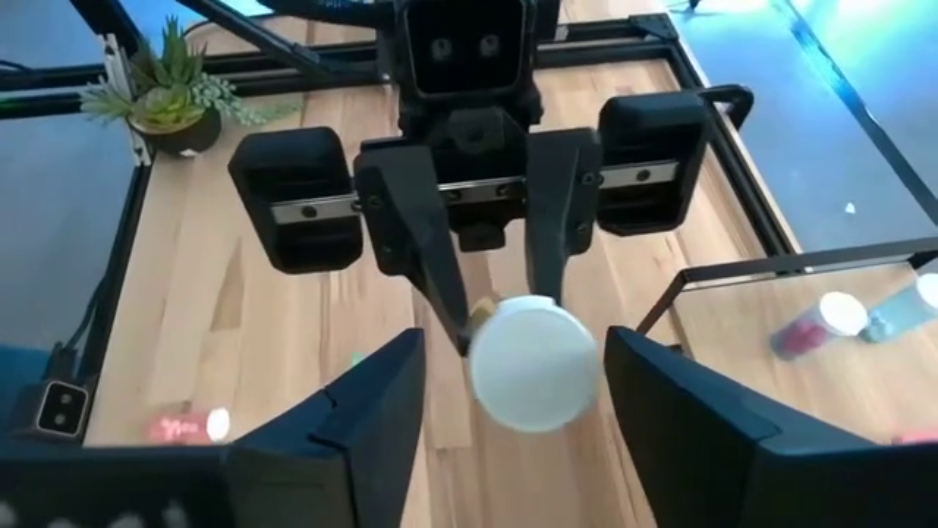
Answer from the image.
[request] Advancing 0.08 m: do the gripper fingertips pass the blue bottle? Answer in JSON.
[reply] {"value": false}
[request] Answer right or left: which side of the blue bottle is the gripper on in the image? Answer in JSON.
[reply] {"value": "left"}
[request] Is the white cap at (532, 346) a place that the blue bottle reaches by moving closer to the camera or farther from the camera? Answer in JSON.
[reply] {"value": "closer"}
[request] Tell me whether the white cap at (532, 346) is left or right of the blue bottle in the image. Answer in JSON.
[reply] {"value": "left"}
